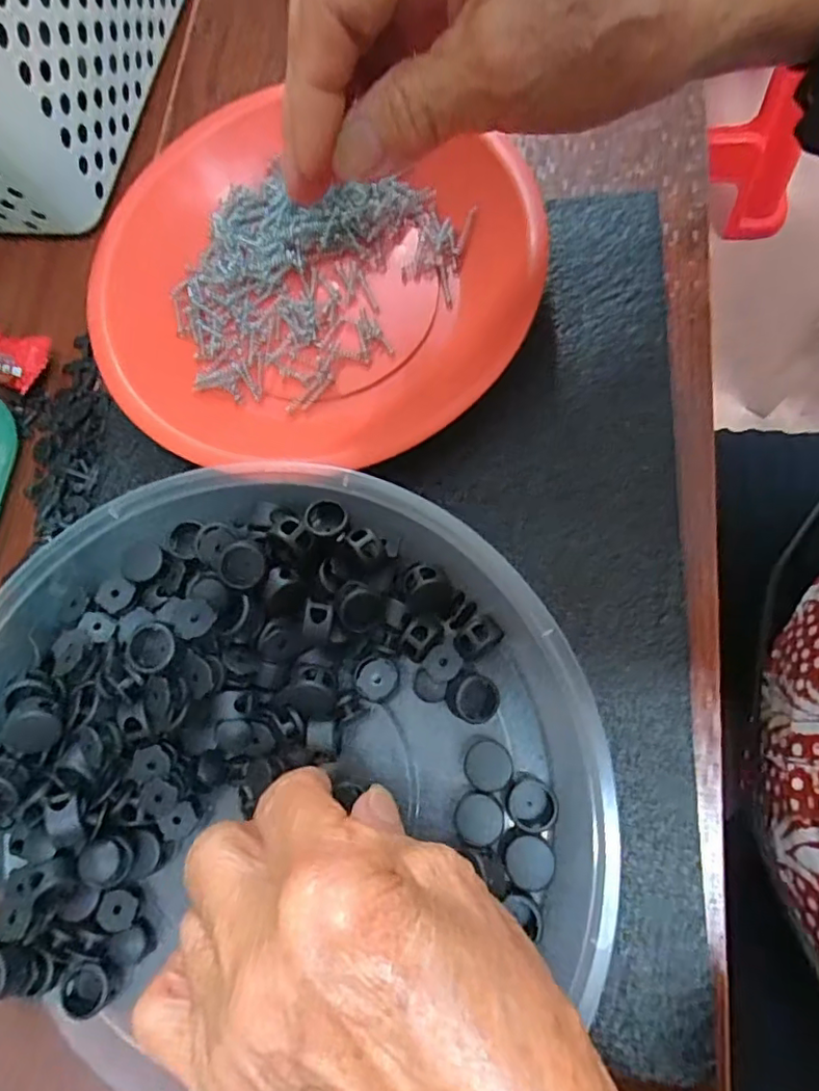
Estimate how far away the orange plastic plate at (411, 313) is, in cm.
26.9
